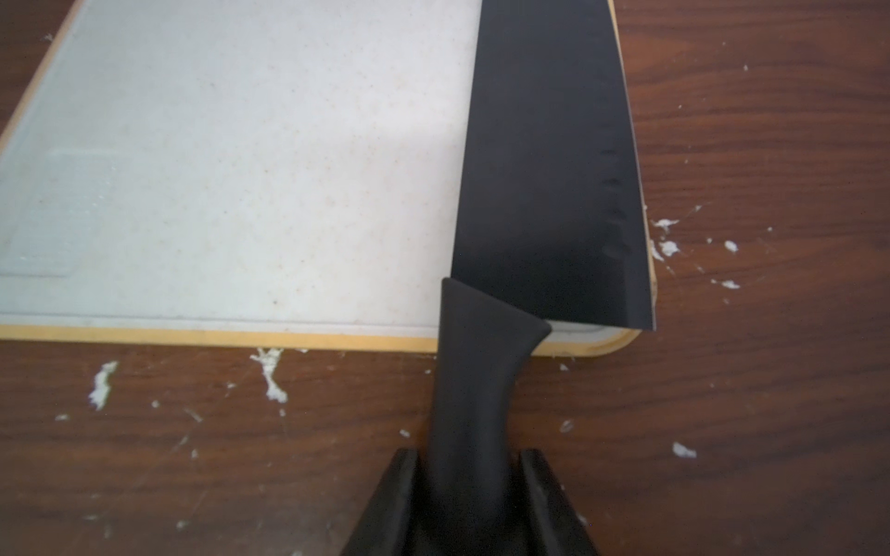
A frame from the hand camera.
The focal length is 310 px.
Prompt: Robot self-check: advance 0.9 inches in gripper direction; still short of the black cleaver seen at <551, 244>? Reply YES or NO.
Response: YES

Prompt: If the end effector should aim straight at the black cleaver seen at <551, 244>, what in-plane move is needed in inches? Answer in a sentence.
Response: Pointing the fingers straight at the black cleaver seen at <551, 244> calls for a shift of 1.4 inches to the right and 1.9 inches up.

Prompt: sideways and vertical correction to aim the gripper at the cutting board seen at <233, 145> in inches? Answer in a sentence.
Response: For a straight-on approach to the cutting board, shift the end effector 3.8 inches to the left and 3.0 inches up.

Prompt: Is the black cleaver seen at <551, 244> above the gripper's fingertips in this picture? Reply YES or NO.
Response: YES.

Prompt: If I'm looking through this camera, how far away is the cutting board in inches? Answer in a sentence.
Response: The image puts the cutting board at a depth of 5.3 inches.

